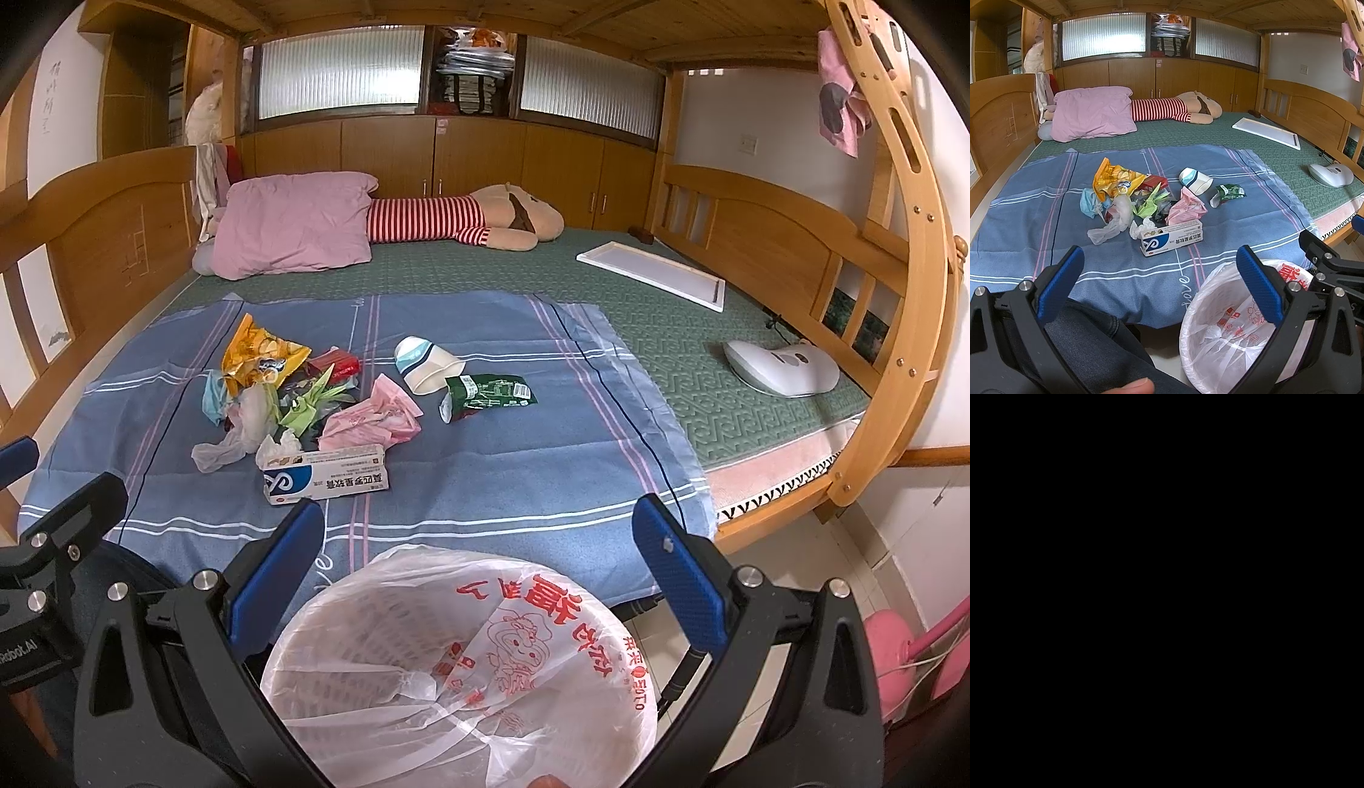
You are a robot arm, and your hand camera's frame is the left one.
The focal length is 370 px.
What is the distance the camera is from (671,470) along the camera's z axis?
17.02 inches

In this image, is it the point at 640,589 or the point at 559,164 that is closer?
the point at 640,589

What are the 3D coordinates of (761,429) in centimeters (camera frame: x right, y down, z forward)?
(48.8, 6.1, 51.0)

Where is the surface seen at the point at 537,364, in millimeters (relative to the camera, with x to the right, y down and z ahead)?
(94, -48, 607)

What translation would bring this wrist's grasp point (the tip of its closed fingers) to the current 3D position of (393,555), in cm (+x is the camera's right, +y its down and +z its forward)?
(-7.5, 10.0, 16.1)

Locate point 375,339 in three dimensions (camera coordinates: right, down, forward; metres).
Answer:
(-0.186, -0.096, 0.639)

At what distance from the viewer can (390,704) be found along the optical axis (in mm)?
311

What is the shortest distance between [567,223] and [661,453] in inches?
56.90

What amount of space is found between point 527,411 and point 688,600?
443 mm

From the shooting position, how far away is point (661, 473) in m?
0.43

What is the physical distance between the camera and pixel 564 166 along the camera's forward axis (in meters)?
1.42

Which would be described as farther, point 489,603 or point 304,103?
point 304,103

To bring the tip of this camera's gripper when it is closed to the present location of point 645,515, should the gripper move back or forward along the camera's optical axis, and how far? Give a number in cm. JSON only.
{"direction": "back", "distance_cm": 2.8}

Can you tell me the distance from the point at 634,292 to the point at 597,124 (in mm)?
1038

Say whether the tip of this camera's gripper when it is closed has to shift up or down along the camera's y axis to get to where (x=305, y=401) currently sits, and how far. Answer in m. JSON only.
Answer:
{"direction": "up", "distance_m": 0.028}

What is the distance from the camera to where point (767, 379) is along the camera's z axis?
1.880 feet

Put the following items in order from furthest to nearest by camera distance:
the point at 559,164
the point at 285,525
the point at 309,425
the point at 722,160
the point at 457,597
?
the point at 559,164 → the point at 722,160 → the point at 309,425 → the point at 457,597 → the point at 285,525

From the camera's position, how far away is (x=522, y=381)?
523mm

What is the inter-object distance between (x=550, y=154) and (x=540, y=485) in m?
1.53

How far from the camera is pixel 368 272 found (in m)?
0.92

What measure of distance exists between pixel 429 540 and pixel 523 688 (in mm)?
187

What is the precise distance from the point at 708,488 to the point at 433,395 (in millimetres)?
403

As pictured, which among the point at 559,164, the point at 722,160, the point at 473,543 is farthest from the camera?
the point at 559,164

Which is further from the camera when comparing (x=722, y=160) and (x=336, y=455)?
(x=722, y=160)

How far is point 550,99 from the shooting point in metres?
1.25

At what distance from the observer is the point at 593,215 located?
158.3 cm

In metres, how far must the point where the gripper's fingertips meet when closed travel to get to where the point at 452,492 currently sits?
0.27
